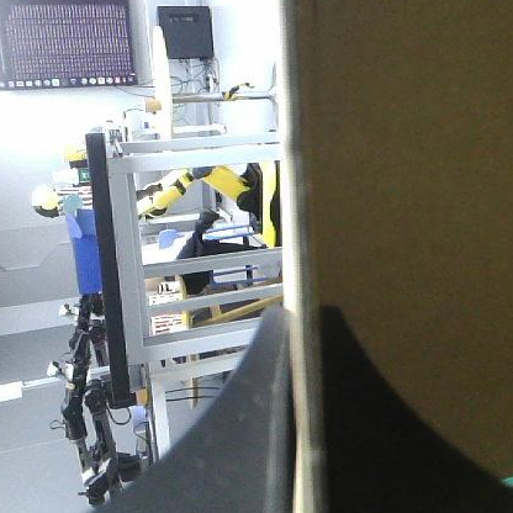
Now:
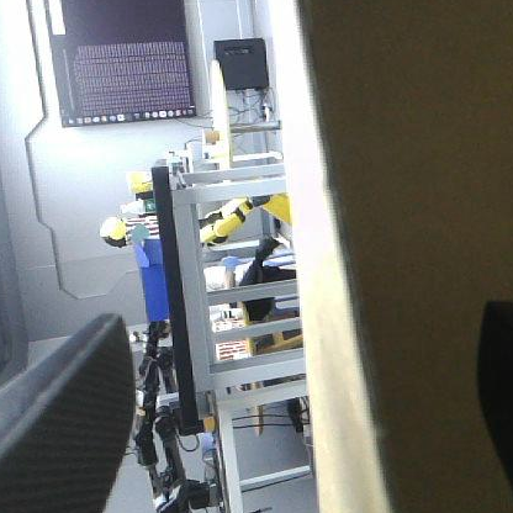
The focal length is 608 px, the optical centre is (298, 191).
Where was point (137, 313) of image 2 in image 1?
[68, 286]
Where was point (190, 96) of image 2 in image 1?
[130, 63]
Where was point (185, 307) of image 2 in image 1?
[119, 280]
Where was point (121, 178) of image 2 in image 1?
[54, 146]
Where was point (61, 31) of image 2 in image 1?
out of view
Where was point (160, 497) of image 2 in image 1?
[89, 471]
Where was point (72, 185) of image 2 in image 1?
[1, 152]
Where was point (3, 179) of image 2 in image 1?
out of view
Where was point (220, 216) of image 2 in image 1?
[159, 188]
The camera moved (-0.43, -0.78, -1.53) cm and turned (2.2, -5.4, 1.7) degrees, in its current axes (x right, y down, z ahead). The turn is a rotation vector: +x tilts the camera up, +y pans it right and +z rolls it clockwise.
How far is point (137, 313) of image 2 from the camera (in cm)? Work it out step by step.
In image 1: (68, 286)
Lens distortion: small
With the camera's turn undone = (68, 286) rotated by (-2.2, 5.4, -1.7) degrees = (133, 313)
Disparity in x = 133 − 137 = -4 px, too small to triangulate
Depth by eye ≈ 496.7 cm
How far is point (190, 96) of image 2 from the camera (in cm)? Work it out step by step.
In image 1: (130, 63)
Lens distortion: small
With the camera's turn undone = (130, 63) rotated by (-2.2, 5.4, -1.7) degrees = (188, 94)
Disparity in x = 188 − 190 = -2 px, too small to triangulate
Depth by eye ≈ 462.3 cm
